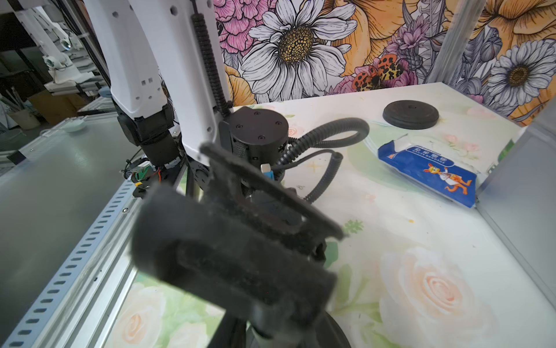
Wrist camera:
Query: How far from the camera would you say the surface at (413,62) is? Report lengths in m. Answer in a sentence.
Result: The surface at (413,62) sits 0.587 metres from the camera.
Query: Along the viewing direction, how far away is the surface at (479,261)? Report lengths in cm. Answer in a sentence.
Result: The estimated depth of the surface at (479,261) from the camera is 23.6 centimetres.
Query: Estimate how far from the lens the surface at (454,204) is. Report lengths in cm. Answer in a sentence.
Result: Relative to the camera, the surface at (454,204) sits at a depth of 29.3 centimetres.
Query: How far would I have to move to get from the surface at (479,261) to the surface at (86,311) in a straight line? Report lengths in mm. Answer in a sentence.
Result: Taking depth into account, the surface at (479,261) and the surface at (86,311) are 491 millimetres apart.
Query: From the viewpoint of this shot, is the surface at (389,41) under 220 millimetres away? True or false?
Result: False.
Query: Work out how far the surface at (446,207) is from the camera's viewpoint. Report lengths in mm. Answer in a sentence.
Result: The depth of the surface at (446,207) is 292 millimetres.
